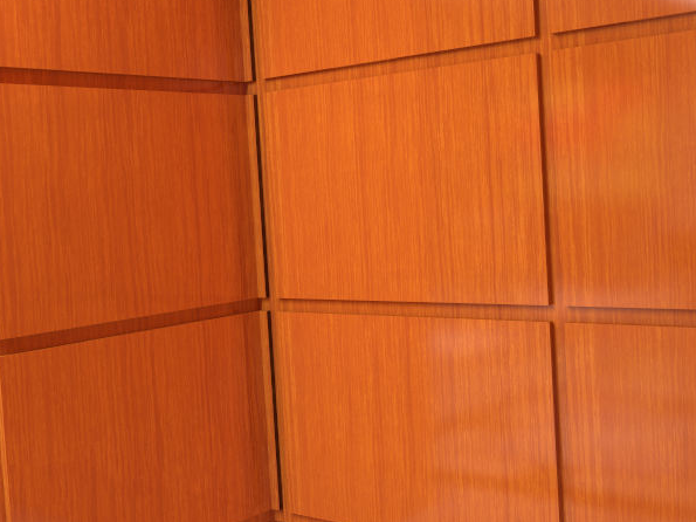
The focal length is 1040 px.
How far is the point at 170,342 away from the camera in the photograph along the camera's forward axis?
11.7ft

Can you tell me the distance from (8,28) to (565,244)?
176cm

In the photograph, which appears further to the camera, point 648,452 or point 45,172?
point 45,172

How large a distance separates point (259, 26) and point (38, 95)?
3.02 feet

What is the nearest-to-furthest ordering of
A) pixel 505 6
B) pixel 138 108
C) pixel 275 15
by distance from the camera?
1. pixel 505 6
2. pixel 138 108
3. pixel 275 15

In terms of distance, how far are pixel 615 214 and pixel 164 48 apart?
64.1 inches

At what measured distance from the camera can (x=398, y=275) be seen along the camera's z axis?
11.3ft

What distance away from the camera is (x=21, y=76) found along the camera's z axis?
315 centimetres

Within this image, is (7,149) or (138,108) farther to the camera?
(138,108)

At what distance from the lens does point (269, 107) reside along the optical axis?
12.3ft

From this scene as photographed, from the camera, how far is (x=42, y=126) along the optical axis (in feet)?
10.4

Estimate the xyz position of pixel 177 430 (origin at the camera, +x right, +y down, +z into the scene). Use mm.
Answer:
(-584, 578, 3581)

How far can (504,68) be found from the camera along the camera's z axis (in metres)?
3.11

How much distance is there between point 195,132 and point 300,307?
73cm

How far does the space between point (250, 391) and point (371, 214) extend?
85 centimetres

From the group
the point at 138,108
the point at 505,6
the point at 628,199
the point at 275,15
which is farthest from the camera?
the point at 275,15

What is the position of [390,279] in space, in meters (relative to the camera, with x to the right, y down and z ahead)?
(0.14, 0.06, 3.47)

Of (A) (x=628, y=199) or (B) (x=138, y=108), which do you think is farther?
(B) (x=138, y=108)

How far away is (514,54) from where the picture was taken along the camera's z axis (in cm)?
311

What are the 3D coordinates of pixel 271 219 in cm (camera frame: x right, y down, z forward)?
(-28, -15, 380)

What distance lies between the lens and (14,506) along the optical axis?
122 inches

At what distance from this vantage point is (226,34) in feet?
12.3

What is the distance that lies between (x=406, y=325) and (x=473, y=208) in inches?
18.7
